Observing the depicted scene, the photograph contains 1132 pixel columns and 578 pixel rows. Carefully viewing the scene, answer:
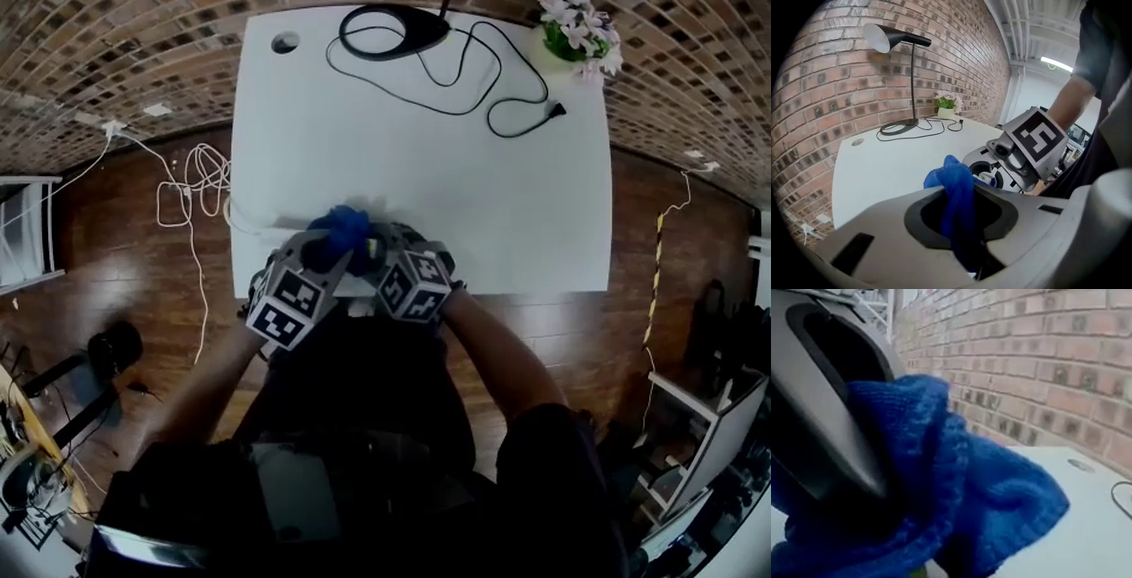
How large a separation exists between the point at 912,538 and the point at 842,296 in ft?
0.48

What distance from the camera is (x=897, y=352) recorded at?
170.3cm

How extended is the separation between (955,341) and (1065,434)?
25.29 inches

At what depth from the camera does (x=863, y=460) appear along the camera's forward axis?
6.6 cm

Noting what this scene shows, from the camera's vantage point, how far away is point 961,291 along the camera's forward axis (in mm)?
897

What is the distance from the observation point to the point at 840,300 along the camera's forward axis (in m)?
0.11

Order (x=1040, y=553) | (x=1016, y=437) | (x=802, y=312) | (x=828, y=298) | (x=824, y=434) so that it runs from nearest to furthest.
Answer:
(x=824, y=434), (x=802, y=312), (x=828, y=298), (x=1040, y=553), (x=1016, y=437)

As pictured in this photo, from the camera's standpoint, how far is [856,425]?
0.232 feet

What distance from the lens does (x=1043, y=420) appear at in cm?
60.0

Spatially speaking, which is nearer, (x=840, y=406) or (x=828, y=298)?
(x=840, y=406)

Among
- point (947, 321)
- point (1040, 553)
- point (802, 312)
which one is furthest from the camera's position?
point (947, 321)

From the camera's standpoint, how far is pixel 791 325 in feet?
0.23

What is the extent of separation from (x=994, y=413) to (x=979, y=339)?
0.29 metres

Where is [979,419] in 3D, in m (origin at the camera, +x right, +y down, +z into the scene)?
(0.105, -0.052, 0.834)

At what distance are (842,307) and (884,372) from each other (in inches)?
2.18

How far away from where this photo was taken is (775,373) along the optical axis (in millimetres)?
51

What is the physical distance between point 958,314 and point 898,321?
944 millimetres

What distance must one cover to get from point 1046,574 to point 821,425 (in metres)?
0.17

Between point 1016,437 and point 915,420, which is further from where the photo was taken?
point 1016,437

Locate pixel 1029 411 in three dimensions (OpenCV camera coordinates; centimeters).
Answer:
(22.6, -6.5, 64.1)

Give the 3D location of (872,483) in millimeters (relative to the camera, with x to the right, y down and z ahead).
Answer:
(-26, 17, 65)

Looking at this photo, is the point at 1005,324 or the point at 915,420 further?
the point at 1005,324

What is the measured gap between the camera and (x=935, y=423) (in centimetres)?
7.1
